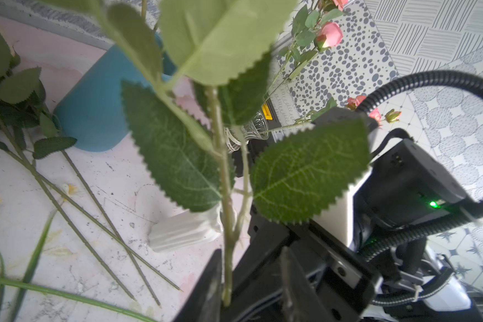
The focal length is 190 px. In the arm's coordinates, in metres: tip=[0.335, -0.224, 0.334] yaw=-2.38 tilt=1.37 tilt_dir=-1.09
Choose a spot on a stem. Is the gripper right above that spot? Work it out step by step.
Stem: at (227, 265)
Spot straight below the gripper: (46, 307)
Error right in the picture: about -0.004 m
Error up in the picture: about -0.001 m
Picture right, in the arm's axes = (cos(yaw), sin(yaw)) = (cos(-2.38), sin(-2.38)) = (-0.724, -0.690)
Picture up, in the arm's axes = (-sin(yaw), cos(yaw)) = (0.690, -0.724)
Move = error right * picture right + error up * picture up = -0.004 * (-0.724, -0.690) + (-0.001) * (0.690, -0.724) = (0.002, 0.003) m
Goal = tip + move = (0.335, -0.224) + (0.002, 0.003) = (0.337, -0.221) m
Length of the move = sqrt(0.002^2 + 0.003^2) = 0.004 m
Lined up (within 0.02 m)? 0.004 < 0.02, so yes
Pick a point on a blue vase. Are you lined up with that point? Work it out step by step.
Blue vase: at (100, 107)
Spot straight below the gripper: (46, 307)
Error right in the picture: about -0.090 m, ignoring height (the point only appears right of the landing spot because of the viewpoint)
Error up in the picture: about 0.191 m
Picture right, in the arm's axes = (cos(yaw), sin(yaw)) = (cos(-2.38), sin(-2.38)) = (-0.724, -0.690)
Picture up, in the arm's axes = (-sin(yaw), cos(yaw)) = (0.690, -0.724)
Move = error right * picture right + error up * picture up = -0.090 * (-0.724, -0.690) + 0.191 * (0.690, -0.724) = (0.197, -0.076) m
Goal = tip + move = (0.335, -0.224) + (0.197, -0.076) = (0.532, -0.300) m
Length of the move = sqrt(0.197^2 + (-0.076)^2) = 0.211 m
Lined up (within 0.02 m)? 0.211 >= 0.02, so no
